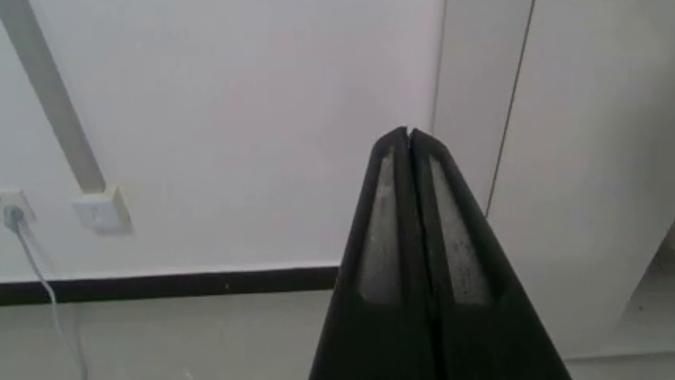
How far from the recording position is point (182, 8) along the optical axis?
0.762 m

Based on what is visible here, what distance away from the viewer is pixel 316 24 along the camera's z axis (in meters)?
0.783

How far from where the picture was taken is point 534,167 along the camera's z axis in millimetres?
574

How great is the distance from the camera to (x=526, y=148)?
555mm

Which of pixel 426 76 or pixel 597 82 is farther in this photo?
pixel 426 76

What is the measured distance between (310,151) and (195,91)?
22.4 cm

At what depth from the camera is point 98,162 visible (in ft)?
3.101

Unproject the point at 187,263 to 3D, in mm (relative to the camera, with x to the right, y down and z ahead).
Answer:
(-324, 158, 1142)

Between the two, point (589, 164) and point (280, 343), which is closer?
point (589, 164)

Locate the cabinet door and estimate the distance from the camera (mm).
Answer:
[628, 162], 584 mm

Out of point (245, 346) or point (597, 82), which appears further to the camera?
point (245, 346)

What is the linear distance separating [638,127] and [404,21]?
38.1 cm

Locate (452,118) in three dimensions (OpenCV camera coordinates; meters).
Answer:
(0.172, -0.106, 0.753)

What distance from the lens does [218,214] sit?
104.6cm

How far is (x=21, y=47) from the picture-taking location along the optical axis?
77.9cm

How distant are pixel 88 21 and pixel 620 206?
0.794 m

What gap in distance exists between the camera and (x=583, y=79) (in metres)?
0.499

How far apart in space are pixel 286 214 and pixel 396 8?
472mm
